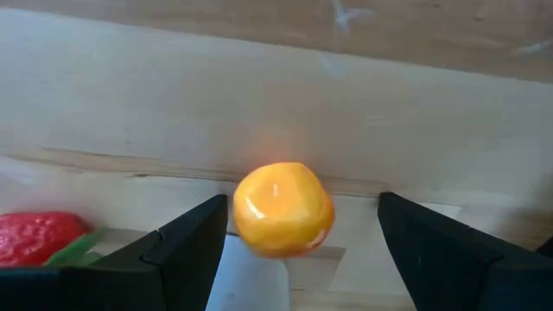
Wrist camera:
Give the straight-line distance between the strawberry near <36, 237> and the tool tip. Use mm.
99
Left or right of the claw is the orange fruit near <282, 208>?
left
